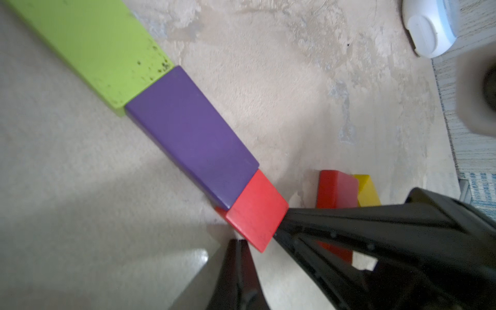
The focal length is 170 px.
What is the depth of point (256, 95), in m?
0.12
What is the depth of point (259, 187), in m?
0.09
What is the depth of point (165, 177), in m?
0.08
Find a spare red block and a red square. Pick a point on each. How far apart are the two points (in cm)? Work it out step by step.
Spare red block: pixel (335, 188), depth ~ 12.9 cm
Red square: pixel (257, 212), depth ~ 9.1 cm
Gap across the image ~ 6.2 cm
Depth gap = 12.9 - 9.1 = 3.8 cm
Total distance = sqrt(gap across the image**2 + depth gap**2) = sqrt(6.2**2 + 3.8**2) = 7.3 cm
